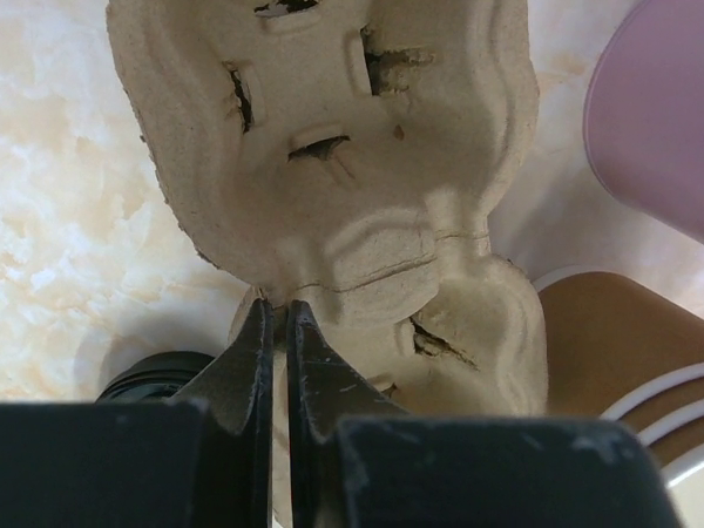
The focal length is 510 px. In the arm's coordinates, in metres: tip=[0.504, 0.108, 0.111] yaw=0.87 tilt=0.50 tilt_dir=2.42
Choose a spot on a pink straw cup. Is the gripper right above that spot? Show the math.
Pink straw cup: pixel (692, 94)
Where the gripper would land: (281, 220)
Gap right in the image ≈ 0.128 m
Gap up in the image ≈ 0.061 m
Image right, in the arm's axes = (cos(yaw), sin(yaw)) = (cos(0.87), sin(0.87)) = (0.645, 0.764)
Image up, in the arm's axes = (-sin(yaw), cos(yaw)) = (-0.764, 0.645)
Move = gap right × image right + gap up × image up = 0.128 × (0.645, 0.764) + 0.061 × (-0.764, 0.645) = (0.036, 0.137) m
Goal = tip + move = (0.504, 0.108) + (0.036, 0.137) = (0.540, 0.245) m
Length of the move = √(0.036² + 0.137²) = 0.142 m
Lined up (within 0.02 m)? 0.142 ≥ 0.02, so no
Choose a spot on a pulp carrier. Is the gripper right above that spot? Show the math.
Pulp carrier: pixel (329, 117)
Where the gripper would land: (281, 220)
Gap right in the image ≈ 0.015 m
Gap up in the image ≈ 0.052 m
Image right, in the arm's axes = (cos(yaw), sin(yaw)) = (cos(0.87), sin(0.87)) = (0.645, 0.764)
Image up, in the arm's axes = (-sin(yaw), cos(yaw)) = (-0.764, 0.645)
Move = gap right × image right + gap up × image up = 0.015 × (0.645, 0.764) + 0.052 × (-0.764, 0.645) = (-0.030, 0.045) m
Goal = tip + move = (0.504, 0.108) + (-0.030, 0.045) = (0.474, 0.153) m
Length of the move = √((-0.030)² + 0.045²) = 0.054 m
Lined up (within 0.02 m)? 0.054 ≥ 0.02, so no
